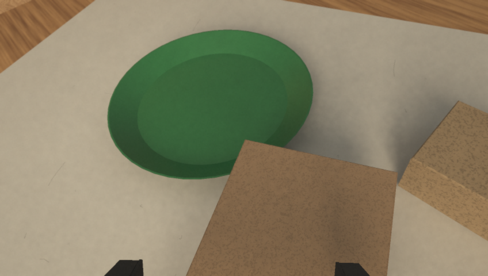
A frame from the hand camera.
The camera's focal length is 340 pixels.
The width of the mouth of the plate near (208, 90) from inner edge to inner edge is 170 mm.
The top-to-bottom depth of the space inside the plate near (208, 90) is 13 mm.
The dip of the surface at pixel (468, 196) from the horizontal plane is 90 deg.
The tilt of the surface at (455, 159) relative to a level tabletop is 0 deg.
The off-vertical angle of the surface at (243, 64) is 90 deg.
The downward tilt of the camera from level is 52 deg.
